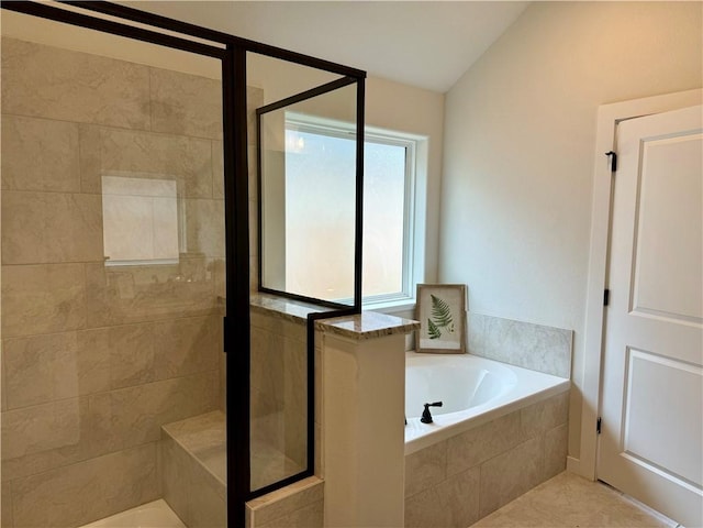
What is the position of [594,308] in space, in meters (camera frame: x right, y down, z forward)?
(1.29, 0.24, 2.42)

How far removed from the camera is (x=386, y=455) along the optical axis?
1.61 meters

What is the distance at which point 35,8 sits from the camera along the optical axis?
130cm

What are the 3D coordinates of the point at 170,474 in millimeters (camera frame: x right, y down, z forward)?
(-810, 943, 2043)

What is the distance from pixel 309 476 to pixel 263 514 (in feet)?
0.70

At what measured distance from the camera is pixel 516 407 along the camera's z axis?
89.4 inches

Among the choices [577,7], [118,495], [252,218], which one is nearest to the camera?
[252,218]

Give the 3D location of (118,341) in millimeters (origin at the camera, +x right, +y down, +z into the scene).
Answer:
(-1018, 338, 1988)

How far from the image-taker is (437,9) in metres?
2.42

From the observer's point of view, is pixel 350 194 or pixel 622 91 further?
pixel 622 91

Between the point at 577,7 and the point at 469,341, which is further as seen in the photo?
the point at 469,341

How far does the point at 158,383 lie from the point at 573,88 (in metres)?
2.58

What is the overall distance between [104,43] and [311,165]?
36.2 inches

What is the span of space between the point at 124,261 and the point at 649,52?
2.59 metres

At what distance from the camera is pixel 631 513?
7.25 ft

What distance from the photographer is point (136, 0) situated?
1.88 meters

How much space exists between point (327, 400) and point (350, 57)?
1.88 m

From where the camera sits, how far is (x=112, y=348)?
198 cm

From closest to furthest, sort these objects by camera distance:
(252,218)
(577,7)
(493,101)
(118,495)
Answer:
(252,218) < (118,495) < (577,7) < (493,101)

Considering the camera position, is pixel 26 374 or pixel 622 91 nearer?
pixel 26 374

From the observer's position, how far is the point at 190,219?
6.75 feet

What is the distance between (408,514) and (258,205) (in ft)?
4.56

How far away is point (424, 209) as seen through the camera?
3.15 metres
